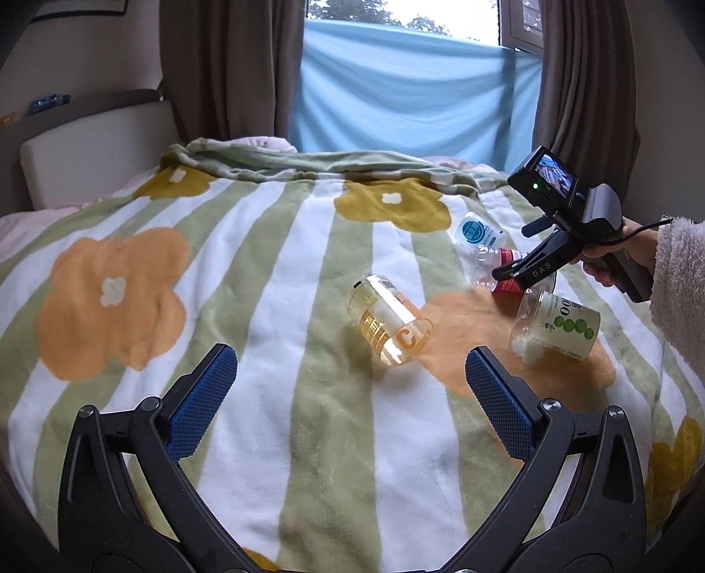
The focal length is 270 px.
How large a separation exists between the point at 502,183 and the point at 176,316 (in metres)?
0.780

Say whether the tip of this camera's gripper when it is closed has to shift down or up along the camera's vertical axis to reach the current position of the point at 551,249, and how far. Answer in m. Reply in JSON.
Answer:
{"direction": "up", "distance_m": 0.057}

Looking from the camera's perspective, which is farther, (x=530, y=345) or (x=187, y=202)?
(x=187, y=202)

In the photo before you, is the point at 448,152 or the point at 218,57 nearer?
the point at 218,57

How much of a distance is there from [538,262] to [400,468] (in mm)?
228

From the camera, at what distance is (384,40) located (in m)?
0.782

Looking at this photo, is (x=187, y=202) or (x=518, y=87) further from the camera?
(x=518, y=87)

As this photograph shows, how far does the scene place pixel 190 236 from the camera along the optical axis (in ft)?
1.271

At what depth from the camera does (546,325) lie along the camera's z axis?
241 millimetres

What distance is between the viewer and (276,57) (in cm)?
71.1

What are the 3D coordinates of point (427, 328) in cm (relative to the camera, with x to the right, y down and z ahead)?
(7.2, 5.5, 25.4)

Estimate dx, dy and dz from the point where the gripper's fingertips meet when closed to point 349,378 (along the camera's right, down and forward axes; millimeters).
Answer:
(-3, 65, 110)

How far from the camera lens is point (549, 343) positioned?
9.54 inches

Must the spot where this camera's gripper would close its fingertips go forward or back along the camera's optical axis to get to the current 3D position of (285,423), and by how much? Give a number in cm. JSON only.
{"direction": "forward", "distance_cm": 6.6}

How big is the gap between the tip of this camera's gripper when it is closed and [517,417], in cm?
8.5

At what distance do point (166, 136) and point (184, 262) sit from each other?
0.767 metres

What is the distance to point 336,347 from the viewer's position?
10.68 inches

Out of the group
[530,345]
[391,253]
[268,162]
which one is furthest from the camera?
[268,162]

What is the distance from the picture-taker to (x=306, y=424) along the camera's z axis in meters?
0.196

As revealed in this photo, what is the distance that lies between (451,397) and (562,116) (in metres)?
1.184

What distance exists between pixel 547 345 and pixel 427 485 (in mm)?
210

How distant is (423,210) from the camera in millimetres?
529

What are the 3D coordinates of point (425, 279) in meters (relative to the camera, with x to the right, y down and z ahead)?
(0.102, 0.010, 0.371)

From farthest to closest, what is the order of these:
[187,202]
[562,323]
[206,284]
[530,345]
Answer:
[187,202] → [206,284] → [530,345] → [562,323]

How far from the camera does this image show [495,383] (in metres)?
0.083

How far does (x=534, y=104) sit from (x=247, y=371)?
1395 mm

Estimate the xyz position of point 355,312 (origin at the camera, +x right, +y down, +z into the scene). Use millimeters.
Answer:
(3, 42, 275)
